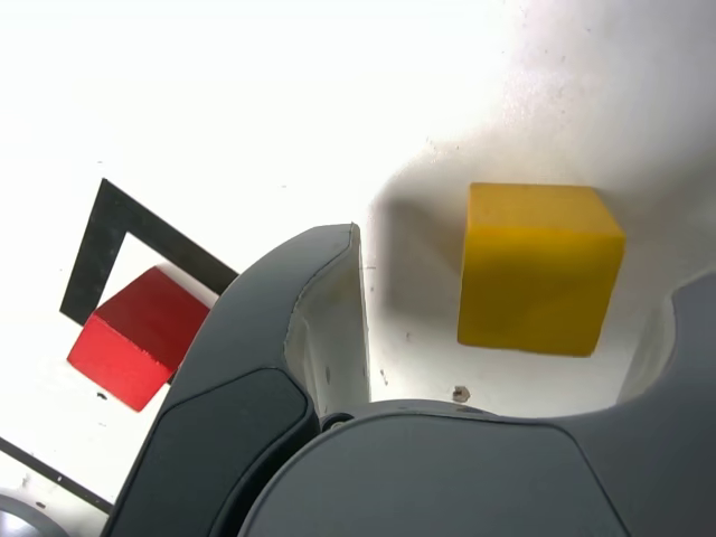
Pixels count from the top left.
> Were the yellow cube at 543,243 and the black strip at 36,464 swapped, would the camera then see the yellow cube at 543,243 to the left or right of the black strip? Format: JSON
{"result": "left"}
> Looking through the camera, which side of the yellow cube at 543,243 does the black strip sit on, left or right? Format: JSON
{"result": "left"}
> Would the yellow cube at 543,243 lead if the yellow cube at 543,243 and the black strip got reeled in toward the camera together? Format: JSON
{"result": "yes"}
> If the red cube at 132,344 gets towed away from the middle of the image, which side goes first, left or right? Format: JSON
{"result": "left"}
